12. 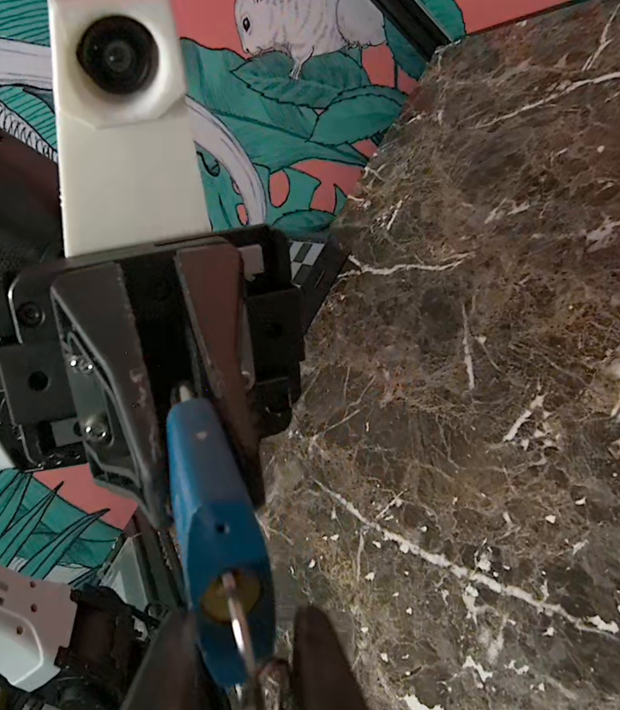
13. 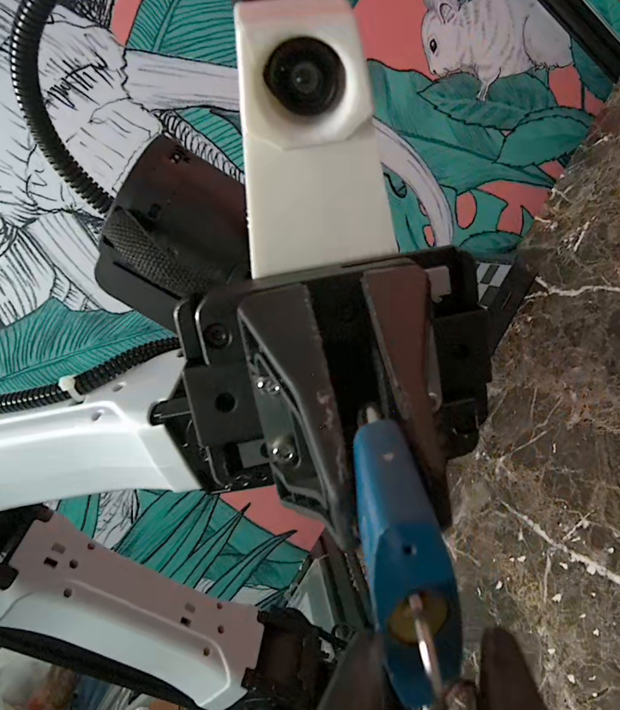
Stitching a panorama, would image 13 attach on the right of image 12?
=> No.
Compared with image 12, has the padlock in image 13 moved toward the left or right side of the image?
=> Right.
